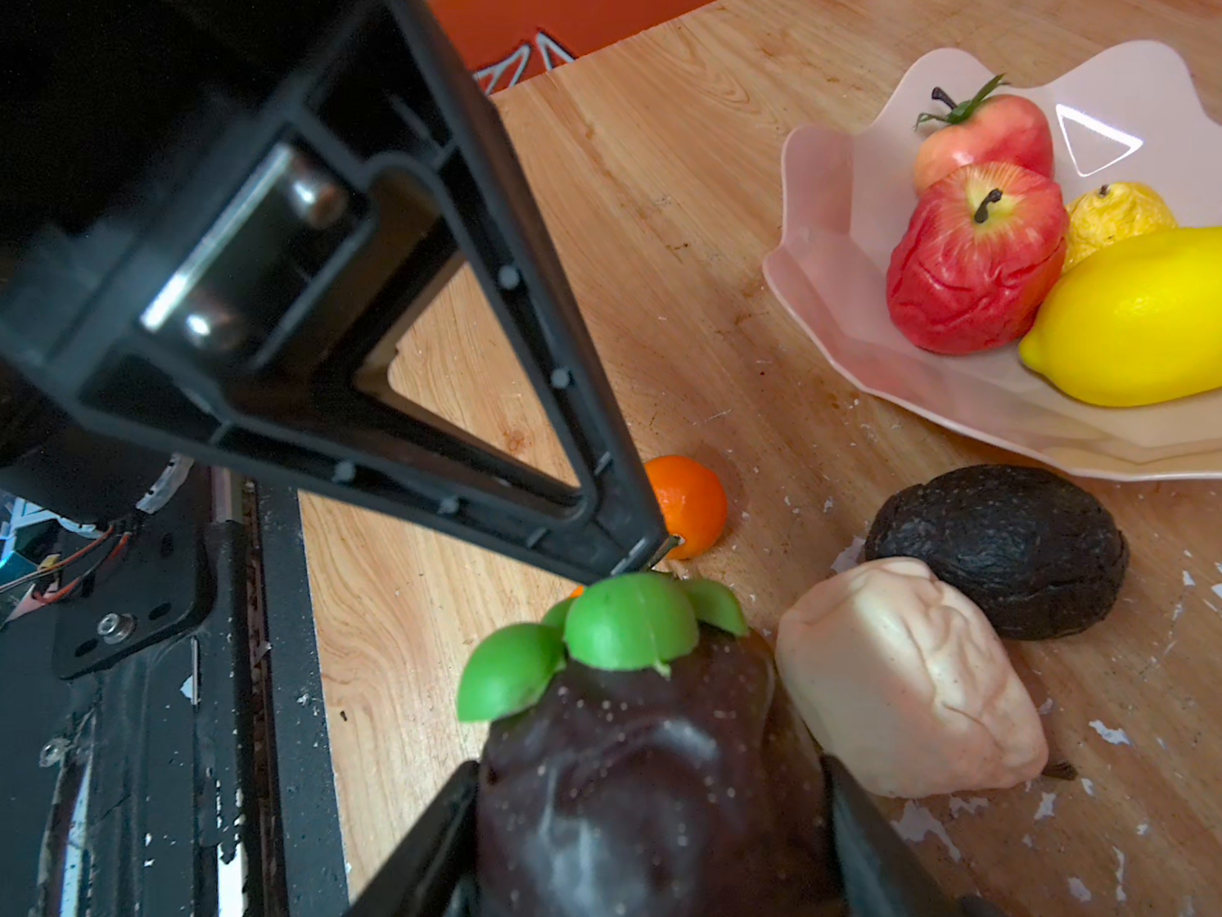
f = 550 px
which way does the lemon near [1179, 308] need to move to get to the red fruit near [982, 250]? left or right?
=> Left.
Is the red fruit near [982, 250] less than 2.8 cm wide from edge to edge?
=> No.
